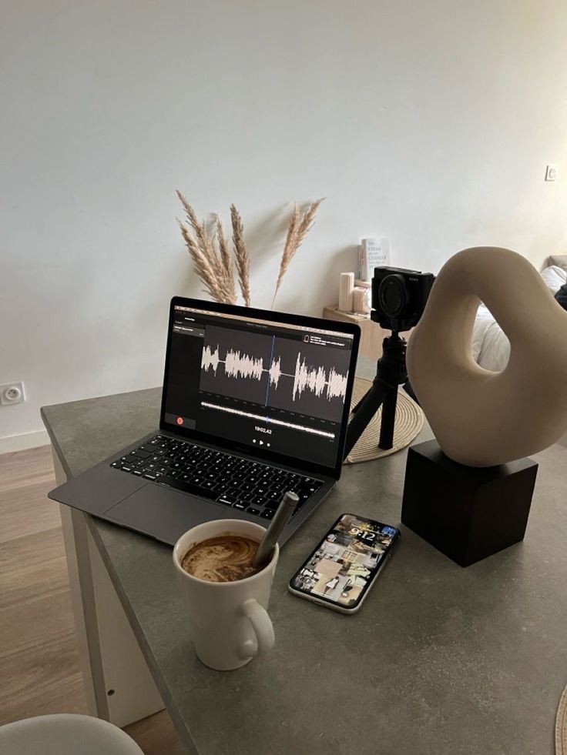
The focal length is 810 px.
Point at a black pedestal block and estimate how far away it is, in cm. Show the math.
Location: (466, 503)
Endpoints: (404, 489), (526, 516)
Size in pixels = √((526 − 404)² + (516 − 489)²) = 125 px
True size ≈ 11.6 cm
Depth = focal length × true size / size in pixels = 810 × 11.6 / 125 = 75.2 cm
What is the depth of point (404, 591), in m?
0.716
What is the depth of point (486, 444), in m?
0.719
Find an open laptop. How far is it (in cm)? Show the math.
Location: (231, 424)
Endpoints: (111, 521), (356, 325)
Size in pixels = √((356 − 111)² + (521 − 325)²) = 314 px
True size ≈ 34.1 cm
Depth = focal length × true size / size in pixels = 810 × 34.1 / 314 = 88.0 cm
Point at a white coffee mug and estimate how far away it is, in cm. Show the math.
Location: (227, 602)
Endpoints: (215, 522), (236, 668)
Size in pixels = √((236 − 215)² + (668 − 522)²) = 148 px
True size ≈ 11.5 cm
Depth = focal length × true size / size in pixels = 810 × 11.5 / 148 = 62.9 cm
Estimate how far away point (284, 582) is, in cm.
72.3
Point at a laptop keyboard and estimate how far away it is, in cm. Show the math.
Location: (216, 475)
Endpoints: (121, 456), (310, 496)
Size in pixels = √((310 − 121)² + (496 − 456)²) = 193 px
True size ≈ 20.6 cm
Depth = focal length × true size / size in pixels = 810 × 20.6 / 193 = 86.5 cm
